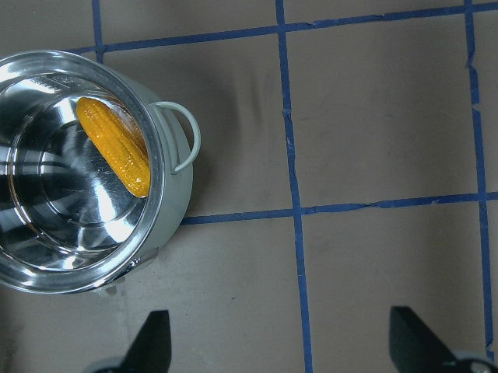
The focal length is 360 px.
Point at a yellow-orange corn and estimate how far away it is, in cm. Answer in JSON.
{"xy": [125, 151], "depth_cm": 40.5}
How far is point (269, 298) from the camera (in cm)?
47.8
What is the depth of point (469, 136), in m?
0.46
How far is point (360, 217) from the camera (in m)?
0.47
